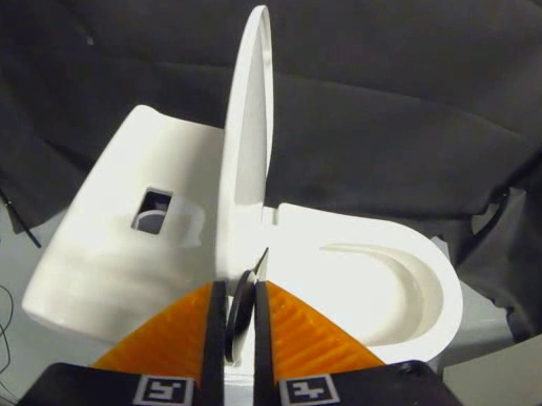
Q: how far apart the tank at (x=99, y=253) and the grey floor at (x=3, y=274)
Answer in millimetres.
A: 807 millimetres
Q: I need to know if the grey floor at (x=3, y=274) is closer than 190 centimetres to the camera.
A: yes
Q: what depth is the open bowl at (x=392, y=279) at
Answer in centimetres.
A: 72.6 centimetres
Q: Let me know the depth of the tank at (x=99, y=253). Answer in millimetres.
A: 311 millimetres
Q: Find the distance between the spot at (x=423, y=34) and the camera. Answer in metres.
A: 0.571 metres
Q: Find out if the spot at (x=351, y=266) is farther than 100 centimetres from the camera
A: no
